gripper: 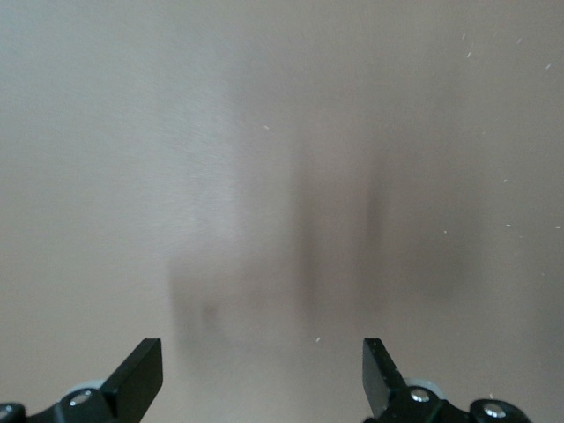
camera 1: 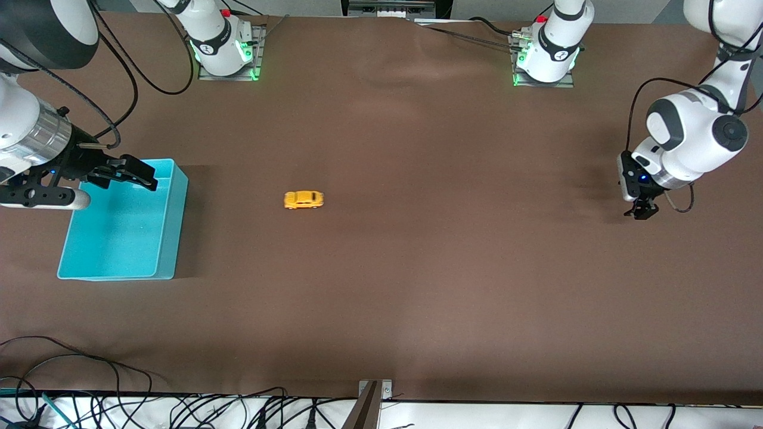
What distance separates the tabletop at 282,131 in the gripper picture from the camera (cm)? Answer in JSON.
{"estimate_cm": 18.0}
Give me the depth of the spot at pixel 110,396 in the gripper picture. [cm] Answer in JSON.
{"estimate_cm": 11.2}
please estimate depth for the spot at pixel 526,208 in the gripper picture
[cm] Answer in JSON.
{"estimate_cm": 18.6}
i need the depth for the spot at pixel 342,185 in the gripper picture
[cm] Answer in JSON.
{"estimate_cm": 18.3}
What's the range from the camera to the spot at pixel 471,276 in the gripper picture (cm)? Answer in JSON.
{"estimate_cm": 19.0}
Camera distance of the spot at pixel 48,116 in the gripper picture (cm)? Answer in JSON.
{"estimate_cm": 17.7}
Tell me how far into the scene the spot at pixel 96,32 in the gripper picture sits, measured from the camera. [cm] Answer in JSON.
{"estimate_cm": 17.3}
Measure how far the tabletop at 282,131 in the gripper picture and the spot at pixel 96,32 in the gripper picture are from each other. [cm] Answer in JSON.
{"estimate_cm": 10.8}
